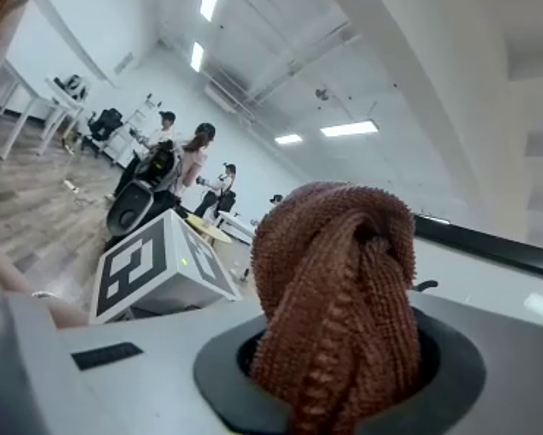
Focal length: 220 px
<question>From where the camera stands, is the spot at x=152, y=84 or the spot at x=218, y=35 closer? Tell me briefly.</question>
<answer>The spot at x=218, y=35 is closer.</answer>
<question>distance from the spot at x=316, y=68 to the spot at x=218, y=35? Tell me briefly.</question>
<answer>Just about 2.47 m.</answer>
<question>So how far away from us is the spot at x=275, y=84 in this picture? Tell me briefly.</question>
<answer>Looks like 4.42 m.</answer>
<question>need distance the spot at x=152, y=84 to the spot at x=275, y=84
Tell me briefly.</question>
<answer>Looks like 3.88 m.</answer>
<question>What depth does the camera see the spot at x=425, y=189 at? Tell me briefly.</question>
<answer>Close to 4.67 m.</answer>
